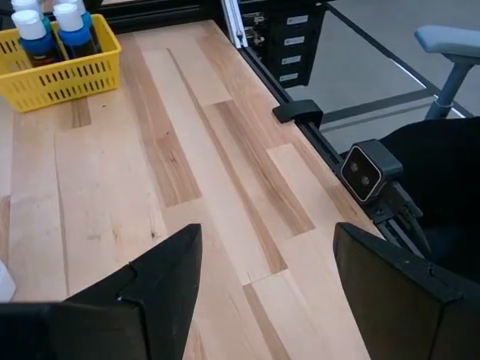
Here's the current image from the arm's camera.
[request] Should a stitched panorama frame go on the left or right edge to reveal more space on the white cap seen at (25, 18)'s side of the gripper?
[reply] left
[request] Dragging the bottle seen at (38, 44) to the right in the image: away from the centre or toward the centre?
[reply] toward the centre
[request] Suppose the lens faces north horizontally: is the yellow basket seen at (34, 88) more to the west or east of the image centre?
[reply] west
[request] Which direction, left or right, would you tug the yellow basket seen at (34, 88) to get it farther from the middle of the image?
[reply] left
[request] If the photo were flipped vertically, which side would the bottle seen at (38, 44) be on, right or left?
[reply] left
